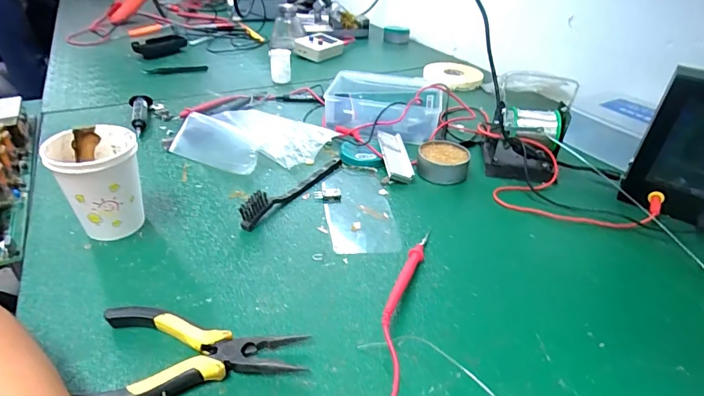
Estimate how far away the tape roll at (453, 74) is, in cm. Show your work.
Opposite edges: (422, 71), (483, 81)
Real size parallel to the image plane ≈ 12.0 cm
Size in the image = sqrt((483 - 422)^2 + (81 - 71)^2) = 62 px
Focal length ≈ 420 px
Depth = focal length * real size / size in the image = 420 * 12.0 / 62 = 81.3 cm
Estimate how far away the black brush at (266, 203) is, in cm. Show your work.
Opposite edges: (241, 227), (339, 158)
Real size parallel to the image plane ≈ 13.5 cm
Size in the image = sqrt((339 - 241)^2 + (227 - 158)^2) = 120 px
Depth = focal length * real size / size in the image = 420 * 13.5 / 120 = 47.2 cm
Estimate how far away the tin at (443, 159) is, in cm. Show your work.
Opposite edges: (416, 162), (469, 162)
Real size parallel to the image plane ≈ 6.8 cm
Size in the image = 469 - 416 = 53 px
Depth = focal length * real size / size in the image = 420 * 6.8 / 53 = 53.9 cm
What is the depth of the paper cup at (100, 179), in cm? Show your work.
Opposite edges: (97, 123), (97, 240)
Real size parallel to the image plane ≈ 11.1 cm
Size in the image = 240 - 123 = 117 px
Depth = focal length * real size / size in the image = 420 * 11.1 / 117 = 39.8 cm
